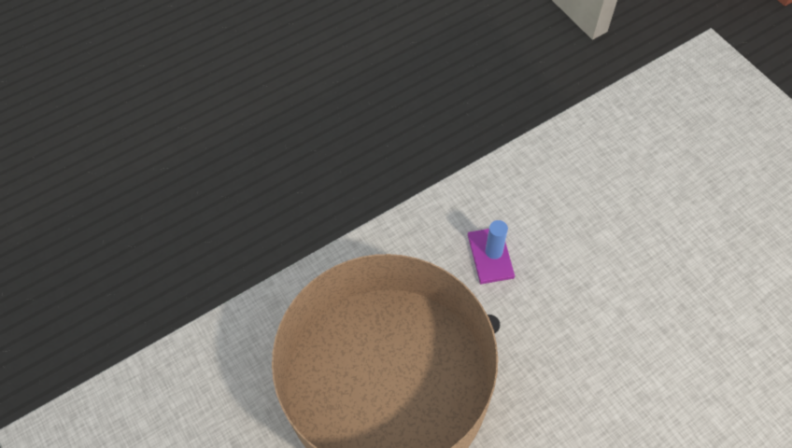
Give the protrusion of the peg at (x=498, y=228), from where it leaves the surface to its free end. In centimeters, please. 5.9 cm
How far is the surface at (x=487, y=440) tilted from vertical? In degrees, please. 90°
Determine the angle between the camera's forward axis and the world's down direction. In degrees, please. 29°
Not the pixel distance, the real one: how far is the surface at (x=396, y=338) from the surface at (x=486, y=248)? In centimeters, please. 15.5 cm
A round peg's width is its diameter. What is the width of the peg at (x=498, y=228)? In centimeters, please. 2.1 cm
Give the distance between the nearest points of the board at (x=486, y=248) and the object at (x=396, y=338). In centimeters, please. 5.1 cm
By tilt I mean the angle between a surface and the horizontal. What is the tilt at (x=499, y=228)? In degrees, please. 0°
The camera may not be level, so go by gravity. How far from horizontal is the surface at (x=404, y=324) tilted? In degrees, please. 0°
